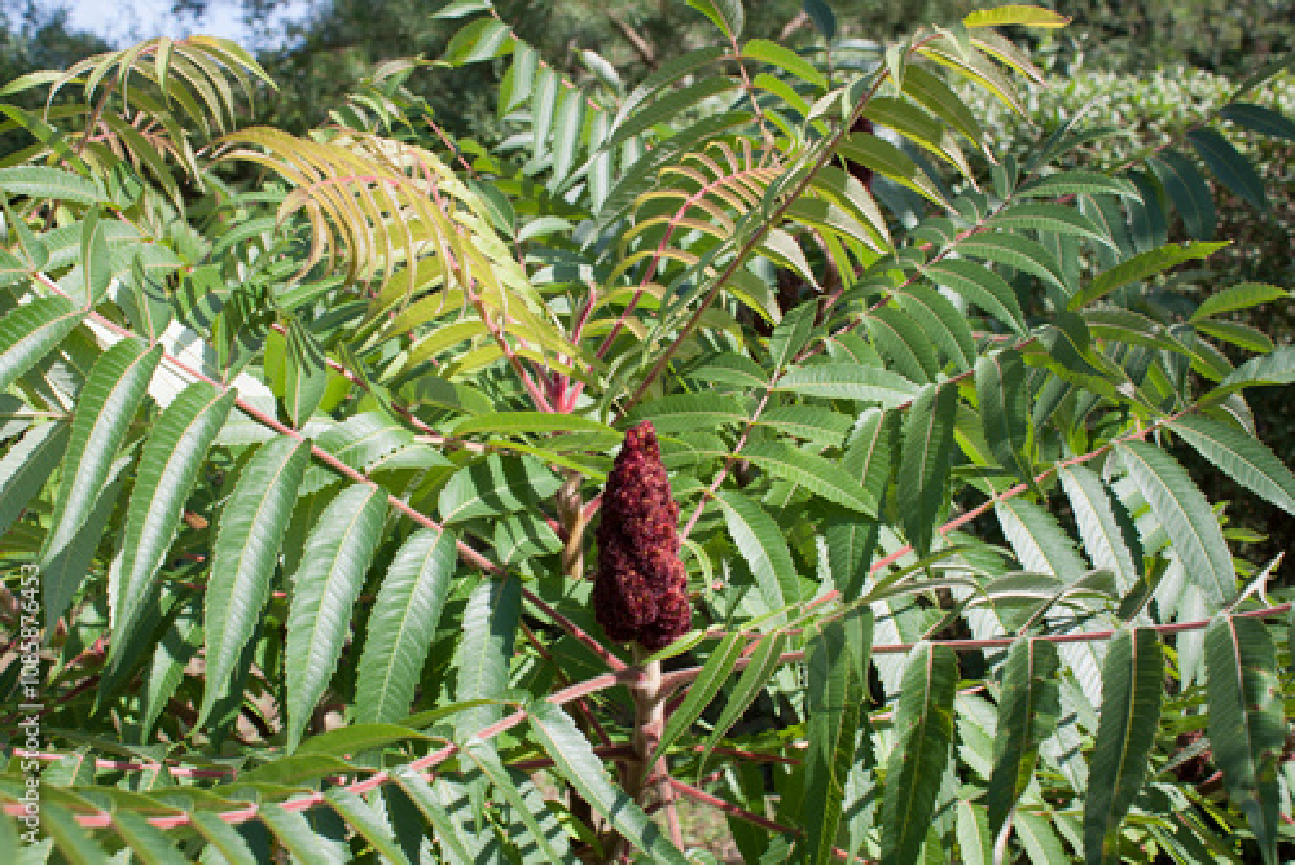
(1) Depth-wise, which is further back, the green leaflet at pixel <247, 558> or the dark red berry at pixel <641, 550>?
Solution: The dark red berry
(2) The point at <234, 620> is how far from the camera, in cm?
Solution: 53.8 cm
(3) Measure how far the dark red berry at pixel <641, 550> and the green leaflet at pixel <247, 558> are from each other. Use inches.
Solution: 7.5 in
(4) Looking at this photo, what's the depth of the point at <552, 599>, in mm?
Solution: 721 mm
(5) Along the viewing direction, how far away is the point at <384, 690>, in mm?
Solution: 572 mm
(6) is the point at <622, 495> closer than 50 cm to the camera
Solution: No
